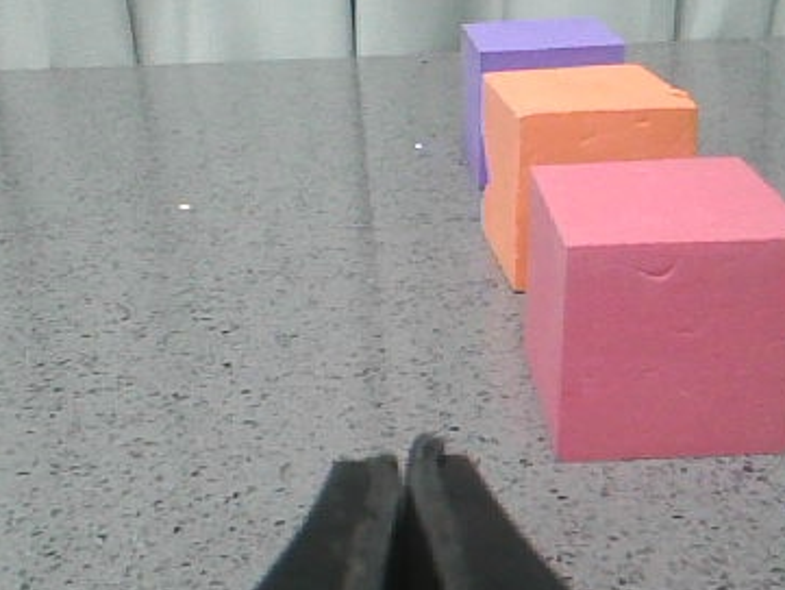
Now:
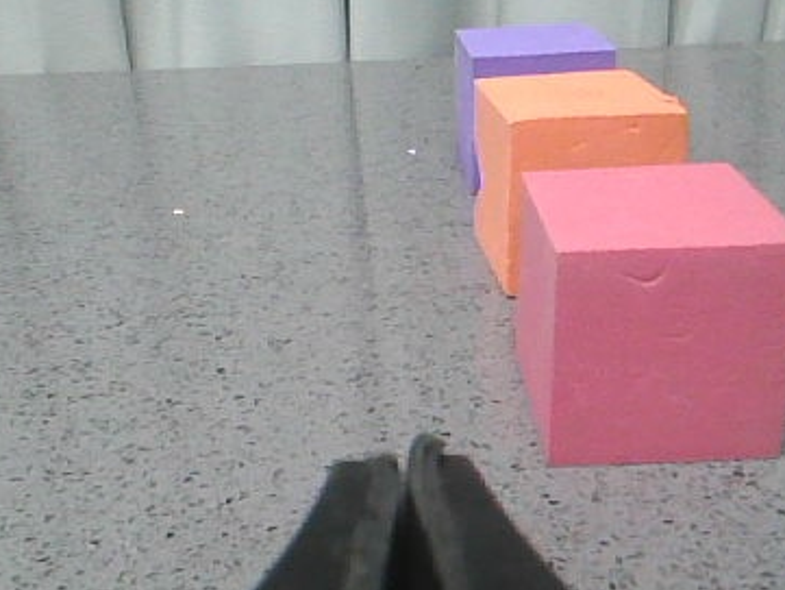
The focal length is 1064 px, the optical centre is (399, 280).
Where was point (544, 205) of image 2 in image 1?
[553, 200]
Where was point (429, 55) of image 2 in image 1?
[435, 50]
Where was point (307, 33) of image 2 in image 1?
[313, 28]
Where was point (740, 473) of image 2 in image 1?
[750, 468]
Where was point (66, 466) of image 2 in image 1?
[72, 460]
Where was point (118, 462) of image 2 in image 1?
[125, 456]
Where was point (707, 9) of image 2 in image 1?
[714, 4]
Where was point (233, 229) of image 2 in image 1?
[239, 224]
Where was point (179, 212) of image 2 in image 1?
[185, 207]
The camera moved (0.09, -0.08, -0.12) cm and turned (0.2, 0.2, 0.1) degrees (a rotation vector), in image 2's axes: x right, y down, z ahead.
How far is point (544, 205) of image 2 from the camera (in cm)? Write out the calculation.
Same point in image 1: (553, 200)
Lens distortion: small
Corrected for the turn = (553, 200) rotated by (-0.2, -0.2, -0.1) degrees = (549, 204)
Parallax in x = 549 − 544 = 5 px, too small to triangulate
Estimated depth ≈ 27.7 cm
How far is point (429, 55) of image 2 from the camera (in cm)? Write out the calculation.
Same point in image 1: (435, 50)
Lens distortion: small
Corrected for the turn = (435, 50) rotated by (-0.2, -0.2, -0.1) degrees = (431, 54)
Parallax in x = 431 − 429 = 2 px, too small to triangulate
Estimated depth ≈ 71.0 cm
